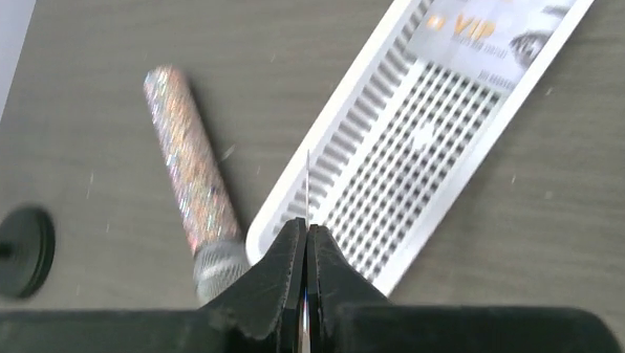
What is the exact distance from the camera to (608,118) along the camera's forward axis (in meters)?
0.258

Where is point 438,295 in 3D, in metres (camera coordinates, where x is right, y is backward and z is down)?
(0.079, -0.283, 0.075)

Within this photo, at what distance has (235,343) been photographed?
0.136ft

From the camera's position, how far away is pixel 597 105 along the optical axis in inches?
10.33

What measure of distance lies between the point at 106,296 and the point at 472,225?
0.347 meters

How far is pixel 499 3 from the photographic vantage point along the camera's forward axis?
11.21 inches

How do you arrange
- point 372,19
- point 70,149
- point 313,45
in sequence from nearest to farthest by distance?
1. point 372,19
2. point 313,45
3. point 70,149

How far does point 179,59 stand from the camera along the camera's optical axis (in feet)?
1.507

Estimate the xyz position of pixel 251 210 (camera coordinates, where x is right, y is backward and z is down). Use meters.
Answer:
(-0.050, -0.370, 0.027)

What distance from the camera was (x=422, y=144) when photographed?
12.09 inches

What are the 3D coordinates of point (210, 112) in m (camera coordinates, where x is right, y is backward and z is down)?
(-0.095, -0.420, -0.059)

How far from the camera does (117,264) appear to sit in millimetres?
438

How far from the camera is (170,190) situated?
1.392 feet

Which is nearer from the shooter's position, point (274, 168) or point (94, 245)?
point (274, 168)

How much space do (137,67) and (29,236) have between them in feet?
0.727

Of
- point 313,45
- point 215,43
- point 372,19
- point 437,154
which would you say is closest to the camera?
point 437,154

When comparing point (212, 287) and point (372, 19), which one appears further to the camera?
point (372, 19)

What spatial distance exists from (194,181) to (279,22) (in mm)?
160

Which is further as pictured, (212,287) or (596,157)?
(212,287)

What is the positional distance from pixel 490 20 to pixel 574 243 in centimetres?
14.5

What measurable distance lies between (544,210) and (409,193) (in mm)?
82

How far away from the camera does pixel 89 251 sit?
1.522 ft

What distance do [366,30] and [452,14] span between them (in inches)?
2.92
